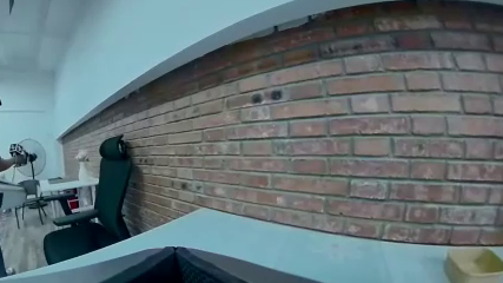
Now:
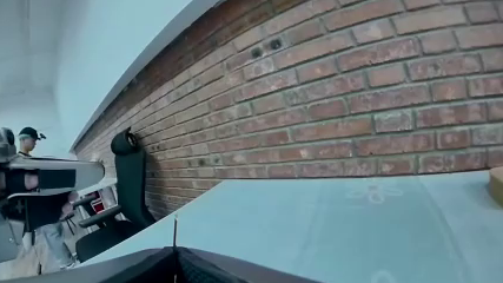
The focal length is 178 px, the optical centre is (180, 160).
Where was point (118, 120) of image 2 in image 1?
[112, 124]
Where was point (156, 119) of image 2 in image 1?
[149, 134]
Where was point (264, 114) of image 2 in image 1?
[251, 157]
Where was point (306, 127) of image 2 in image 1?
[287, 178]
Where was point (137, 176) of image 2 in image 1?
[119, 183]
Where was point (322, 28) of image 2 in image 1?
[323, 91]
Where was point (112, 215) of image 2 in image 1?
[88, 218]
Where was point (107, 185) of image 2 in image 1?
[87, 185]
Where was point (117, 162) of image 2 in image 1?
[102, 164]
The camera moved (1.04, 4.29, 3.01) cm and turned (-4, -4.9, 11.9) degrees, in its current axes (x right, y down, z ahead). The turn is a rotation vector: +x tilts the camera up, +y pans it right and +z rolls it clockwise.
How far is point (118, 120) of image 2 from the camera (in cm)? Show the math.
Match in image 1: (112, 124)
Lens distortion: small
Corrected for the turn = (112, 124) rotated by (4, 4.9, -11.9) degrees = (121, 125)
Shift in y = 125 - 120 = 5 px, too small to triangulate
Depth ≈ 144.9 cm
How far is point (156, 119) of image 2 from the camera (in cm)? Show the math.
Match in image 1: (149, 134)
Lens distortion: small
Corrected for the turn = (149, 134) rotated by (4, 4.9, -11.9) degrees = (158, 127)
Shift in y = 127 - 119 = 8 px, too small to triangulate
Depth ≈ 103.9 cm
